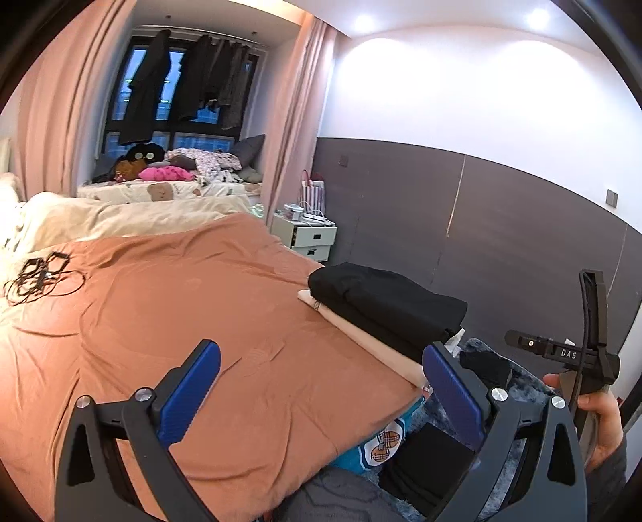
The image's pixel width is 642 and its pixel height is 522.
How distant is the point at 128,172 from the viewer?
1328 mm

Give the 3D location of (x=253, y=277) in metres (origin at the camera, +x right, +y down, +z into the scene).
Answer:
(-0.219, 0.013, 0.781)

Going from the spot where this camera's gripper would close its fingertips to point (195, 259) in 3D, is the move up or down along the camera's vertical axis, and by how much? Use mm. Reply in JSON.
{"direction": "up", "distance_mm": 84}

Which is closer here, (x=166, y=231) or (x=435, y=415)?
(x=435, y=415)

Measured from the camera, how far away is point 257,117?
2.14 metres

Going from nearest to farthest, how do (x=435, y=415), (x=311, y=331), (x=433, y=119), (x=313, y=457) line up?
(x=313, y=457)
(x=311, y=331)
(x=435, y=415)
(x=433, y=119)

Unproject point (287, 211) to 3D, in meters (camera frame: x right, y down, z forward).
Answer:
(-0.236, -0.441, 1.710)

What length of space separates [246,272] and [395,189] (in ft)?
3.91

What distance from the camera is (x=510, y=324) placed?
108.9 cm

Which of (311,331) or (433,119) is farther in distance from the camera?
(433,119)

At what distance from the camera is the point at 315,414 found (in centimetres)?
34.9

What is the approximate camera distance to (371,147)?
5.321 ft

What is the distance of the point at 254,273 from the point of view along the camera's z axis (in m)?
0.80

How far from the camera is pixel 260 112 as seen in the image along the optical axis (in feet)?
6.83

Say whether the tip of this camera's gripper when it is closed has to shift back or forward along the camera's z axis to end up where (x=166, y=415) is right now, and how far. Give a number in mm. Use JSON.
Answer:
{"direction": "back", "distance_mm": 70}

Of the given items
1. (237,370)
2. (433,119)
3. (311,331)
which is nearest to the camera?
(237,370)

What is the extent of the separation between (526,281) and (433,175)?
84.4 centimetres

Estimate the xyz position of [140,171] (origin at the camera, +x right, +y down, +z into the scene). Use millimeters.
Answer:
(-1381, -777, 1402)

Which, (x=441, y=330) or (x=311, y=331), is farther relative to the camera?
(x=311, y=331)

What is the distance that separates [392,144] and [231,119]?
51.29 inches

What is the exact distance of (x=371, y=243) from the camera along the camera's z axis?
1.74 meters

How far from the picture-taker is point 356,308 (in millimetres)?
524

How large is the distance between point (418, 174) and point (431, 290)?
744 millimetres

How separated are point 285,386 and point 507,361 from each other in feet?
4.24

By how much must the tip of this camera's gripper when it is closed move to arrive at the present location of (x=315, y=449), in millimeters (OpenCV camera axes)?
(-8, 214, 156)

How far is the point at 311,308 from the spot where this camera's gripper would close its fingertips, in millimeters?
540

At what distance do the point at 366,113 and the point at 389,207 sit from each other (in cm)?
78.7
